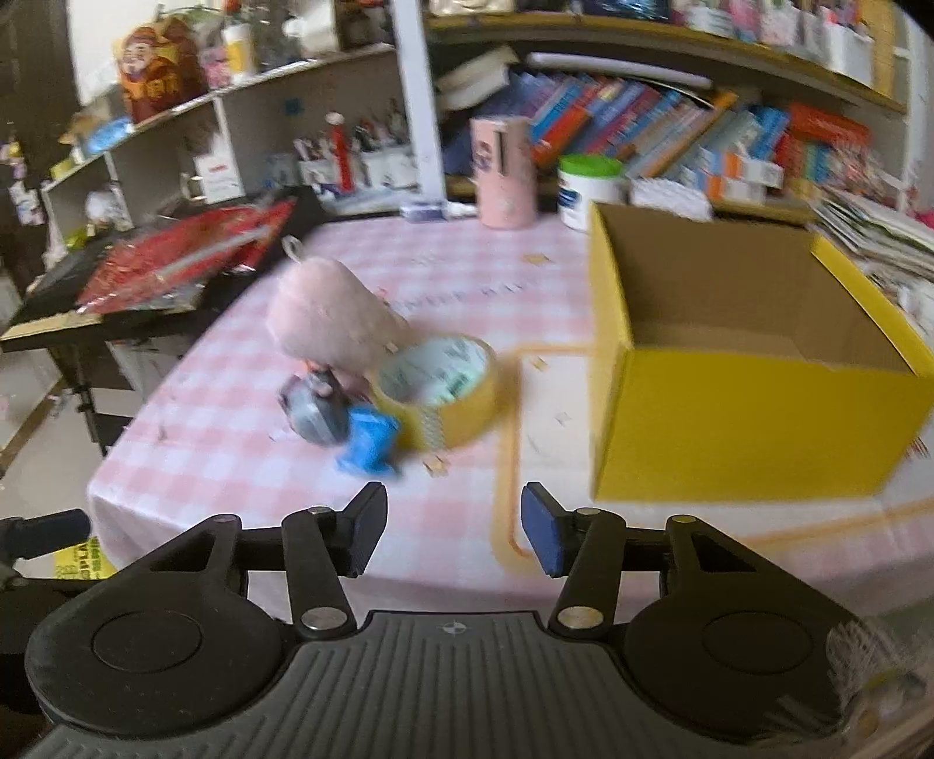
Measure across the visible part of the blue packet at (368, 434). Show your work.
Real size ≈ 4.7 cm
Edge pixels: (365, 475), (371, 406)
Apparent size = √((371 − 365)² + (475 − 406)²) = 69 px
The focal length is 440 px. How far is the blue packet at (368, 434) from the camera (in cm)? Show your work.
Distance from the camera = focal length × real size ÷ apparent size = 440 × 4.7 ÷ 69 = 30.0 cm
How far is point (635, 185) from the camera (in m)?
0.566
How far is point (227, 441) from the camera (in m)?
0.332
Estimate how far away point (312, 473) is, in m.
0.300
